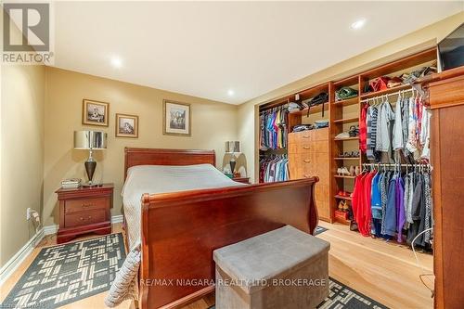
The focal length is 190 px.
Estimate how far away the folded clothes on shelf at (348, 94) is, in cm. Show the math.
Edge pixels: (334, 96), (357, 90)
True size ≈ 33.5 cm
Apparent size = sqrt((357 - 334)^2 + (96 - 90)^2) = 24 px
Distance = focal length * true size / apparent size = 190 * 33.5 / 24 = 265.2 cm
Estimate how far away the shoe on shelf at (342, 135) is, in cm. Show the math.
Edge pixels: (334, 136), (349, 135)
True size ≈ 21.2 cm
Apparent size = sqrt((349 - 334)^2 + (136 - 135)^2) = 15 px
Distance = focal length * true size / apparent size = 190 * 21.2 / 15 = 268.5 cm
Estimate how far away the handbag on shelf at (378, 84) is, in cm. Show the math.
Edge pixels: (369, 83), (388, 83)
True size ≈ 23.7 cm
Apparent size = 388 - 369 = 19 px
Distance = focal length * true size / apparent size = 190 * 23.7 / 19 = 237.0 cm
